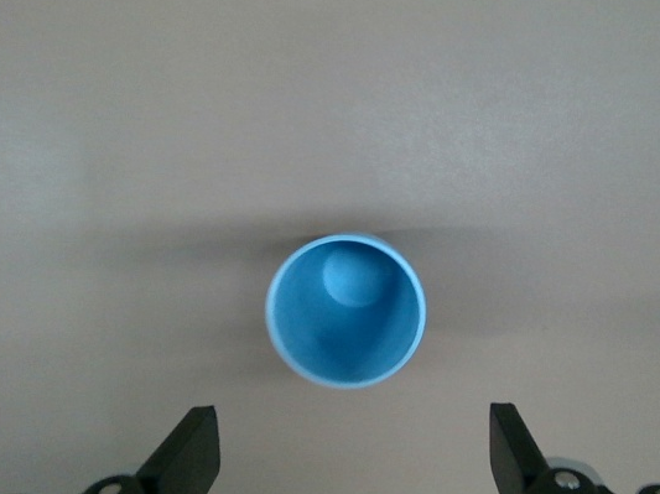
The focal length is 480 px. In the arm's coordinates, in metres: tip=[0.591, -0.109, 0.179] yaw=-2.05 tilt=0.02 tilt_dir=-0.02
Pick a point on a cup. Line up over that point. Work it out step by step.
Cup: pixel (346, 297)
Going straight down, the gripper lands at: (371, 297)
Error right in the image ≈ -0.019 m
Error up in the image ≈ -0.001 m
Image right, in the arm's axes = (cos(yaw), sin(yaw)) = (cos(-2.05), sin(-2.05)) = (-0.461, -0.887)
Image up, in the arm's axes = (-sin(yaw), cos(yaw)) = (0.887, -0.461)
Move = error right × image right + error up × image up = -0.019 × (-0.461, -0.887) + (-0.001) × (0.887, -0.461) = (0.008, 0.017) m
New position = tip + move = (0.591, -0.109) + (0.008, 0.017) = (0.599, -0.092) m
Distance to move = √(0.008² + 0.017²) = 0.019 m
Lined up before the move (within 0.02 m)? 0.019 < 0.02, so yes
